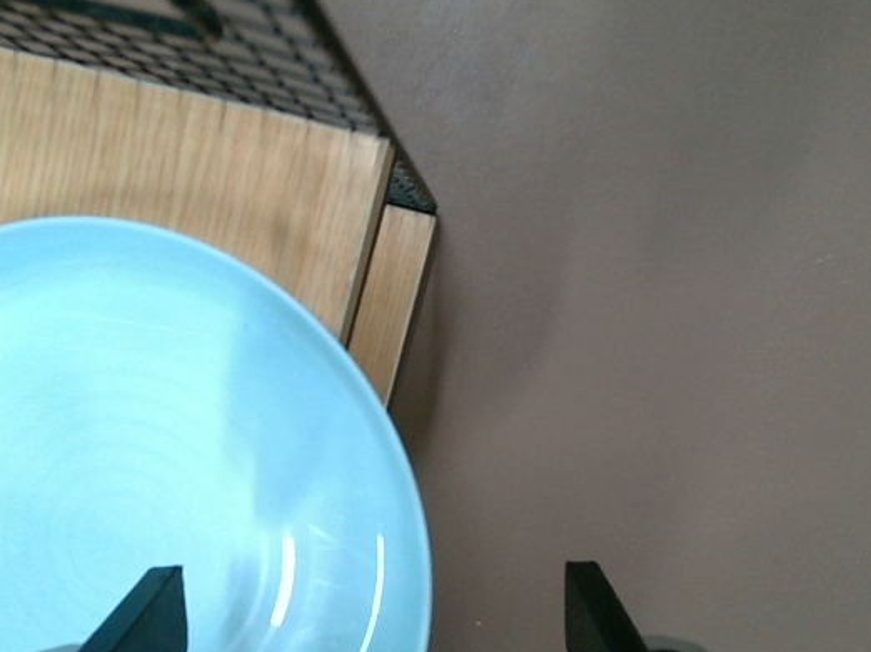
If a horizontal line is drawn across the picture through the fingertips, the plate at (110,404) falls above it.
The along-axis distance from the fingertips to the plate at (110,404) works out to 0.7 in.
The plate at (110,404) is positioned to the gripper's left.
